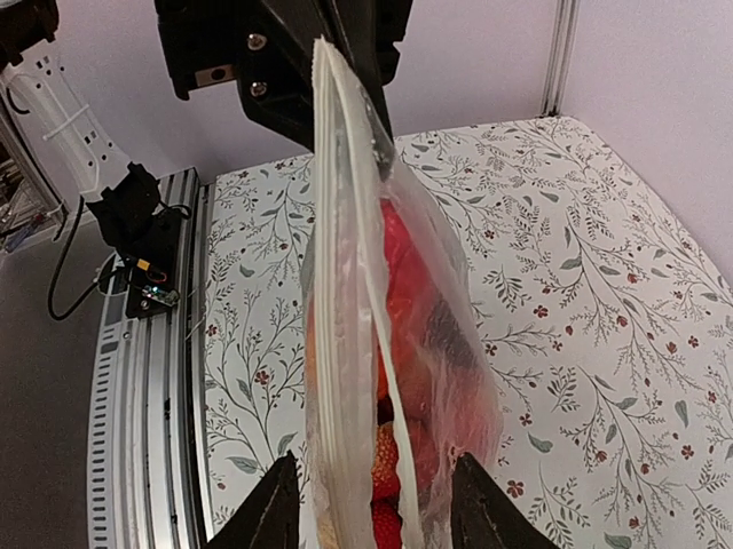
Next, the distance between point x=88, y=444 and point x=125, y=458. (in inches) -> 2.4 in
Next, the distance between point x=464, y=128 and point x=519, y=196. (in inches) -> 7.8 in
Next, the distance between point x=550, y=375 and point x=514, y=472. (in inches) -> 4.3 in
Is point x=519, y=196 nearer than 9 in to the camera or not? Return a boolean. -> False
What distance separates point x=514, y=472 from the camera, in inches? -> 12.0 in
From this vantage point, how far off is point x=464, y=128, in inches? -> 25.8 in
